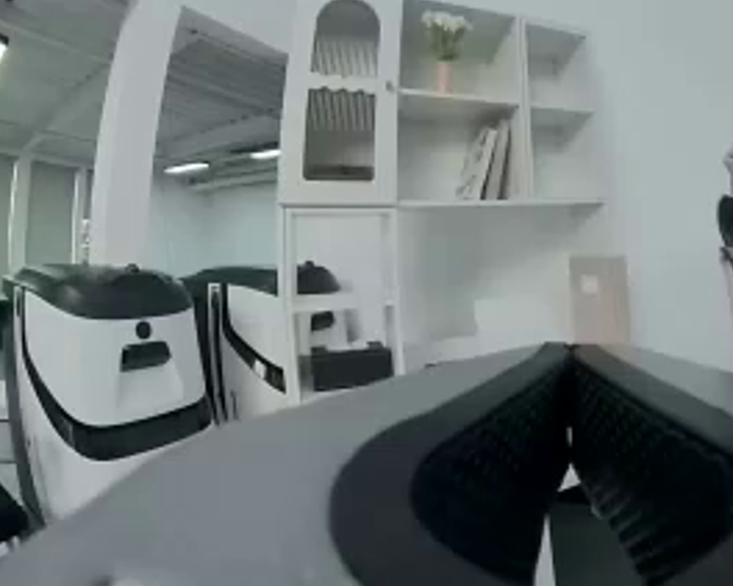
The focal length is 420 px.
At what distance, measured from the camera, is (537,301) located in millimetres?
1401

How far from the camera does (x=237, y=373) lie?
6.148ft

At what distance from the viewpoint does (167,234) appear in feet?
21.81

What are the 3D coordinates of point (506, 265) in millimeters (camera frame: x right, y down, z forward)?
(505, -88, 1531)

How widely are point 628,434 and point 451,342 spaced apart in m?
1.33

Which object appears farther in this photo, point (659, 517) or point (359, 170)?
point (359, 170)

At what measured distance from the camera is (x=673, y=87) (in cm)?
93.3

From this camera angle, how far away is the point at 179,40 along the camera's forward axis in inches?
100.68

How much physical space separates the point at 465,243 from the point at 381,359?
1.931 feet

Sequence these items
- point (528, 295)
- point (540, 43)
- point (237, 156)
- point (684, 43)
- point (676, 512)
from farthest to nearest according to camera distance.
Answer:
point (237, 156)
point (528, 295)
point (540, 43)
point (684, 43)
point (676, 512)

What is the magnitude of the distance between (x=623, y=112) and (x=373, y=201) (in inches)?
32.42

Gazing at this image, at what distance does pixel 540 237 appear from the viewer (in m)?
1.47

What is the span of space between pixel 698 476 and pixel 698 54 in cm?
145.6

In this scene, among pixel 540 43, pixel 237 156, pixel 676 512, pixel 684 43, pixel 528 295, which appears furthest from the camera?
pixel 237 156

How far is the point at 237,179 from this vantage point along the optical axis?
6256 mm

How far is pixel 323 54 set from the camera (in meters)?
1.04

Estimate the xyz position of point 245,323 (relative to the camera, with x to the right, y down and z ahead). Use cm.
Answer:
(-47.8, 12.8, 184.6)

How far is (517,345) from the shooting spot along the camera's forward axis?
4.502 feet

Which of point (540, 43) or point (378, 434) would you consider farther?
point (540, 43)

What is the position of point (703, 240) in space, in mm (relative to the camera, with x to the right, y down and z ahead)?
(919, -91, 926)

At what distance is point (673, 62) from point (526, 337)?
1.06 m

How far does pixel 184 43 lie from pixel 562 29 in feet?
8.23

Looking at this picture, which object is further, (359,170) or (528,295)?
(528,295)
